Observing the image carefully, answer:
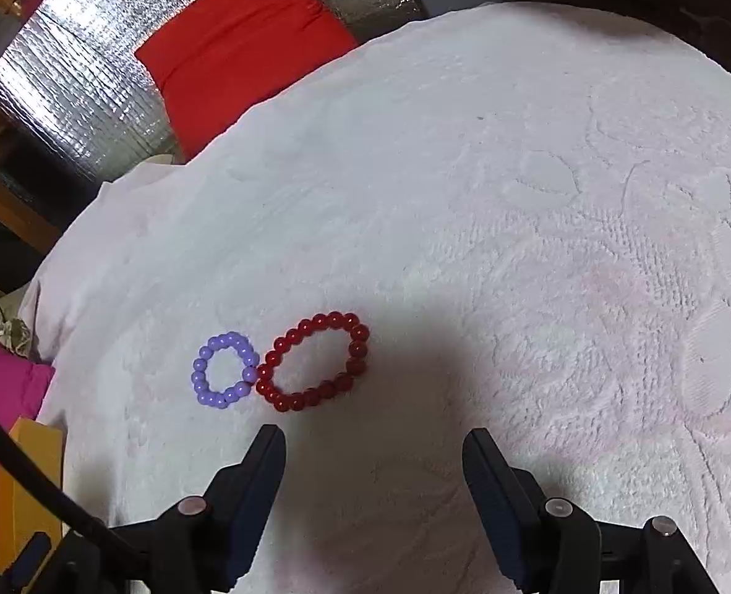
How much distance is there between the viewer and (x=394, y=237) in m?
0.22

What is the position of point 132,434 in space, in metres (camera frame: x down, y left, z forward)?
(0.109, 0.194, 0.257)

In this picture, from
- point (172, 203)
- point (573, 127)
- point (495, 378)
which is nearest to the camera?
point (495, 378)

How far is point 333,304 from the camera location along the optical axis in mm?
216

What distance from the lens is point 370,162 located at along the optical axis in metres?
0.28

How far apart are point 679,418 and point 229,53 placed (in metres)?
0.81

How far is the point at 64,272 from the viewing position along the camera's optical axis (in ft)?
1.78

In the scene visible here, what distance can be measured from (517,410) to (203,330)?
0.22m

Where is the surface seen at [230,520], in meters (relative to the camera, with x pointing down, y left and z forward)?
(0.048, 0.030, 0.069)

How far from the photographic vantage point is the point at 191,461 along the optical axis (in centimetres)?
20.7

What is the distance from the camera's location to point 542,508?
6.9 cm

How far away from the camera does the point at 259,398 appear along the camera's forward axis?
206 mm

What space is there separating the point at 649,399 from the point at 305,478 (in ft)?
0.52

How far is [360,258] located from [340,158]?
0.398ft

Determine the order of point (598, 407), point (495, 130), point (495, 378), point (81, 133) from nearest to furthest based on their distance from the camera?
point (598, 407)
point (495, 378)
point (495, 130)
point (81, 133)

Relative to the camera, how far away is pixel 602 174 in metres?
0.18

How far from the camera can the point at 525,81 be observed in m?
0.26

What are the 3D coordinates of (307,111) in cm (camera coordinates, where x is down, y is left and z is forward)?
(-22.1, 6.8, 40.9)

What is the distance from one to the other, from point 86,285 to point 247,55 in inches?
19.92

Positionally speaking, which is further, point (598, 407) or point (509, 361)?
point (509, 361)

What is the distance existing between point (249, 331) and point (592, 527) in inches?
8.60

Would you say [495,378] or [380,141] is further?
[380,141]

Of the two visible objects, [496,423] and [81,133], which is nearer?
[496,423]
